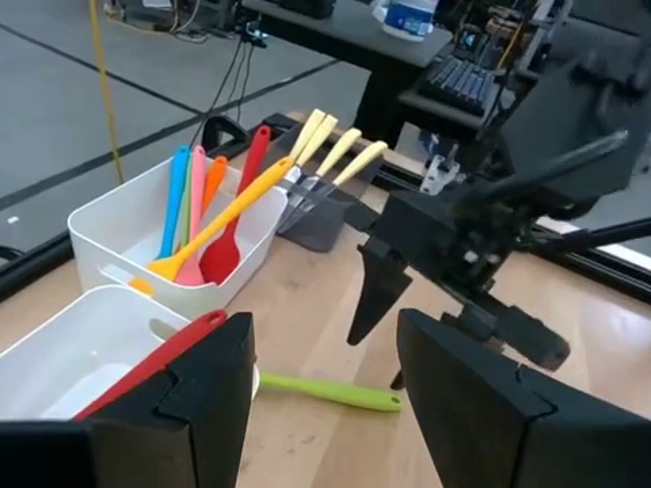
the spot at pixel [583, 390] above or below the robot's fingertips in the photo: below
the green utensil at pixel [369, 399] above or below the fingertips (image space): below
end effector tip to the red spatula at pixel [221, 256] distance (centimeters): 35
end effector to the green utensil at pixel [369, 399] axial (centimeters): 22
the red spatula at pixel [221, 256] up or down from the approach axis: down
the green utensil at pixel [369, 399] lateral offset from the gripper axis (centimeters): right: 7
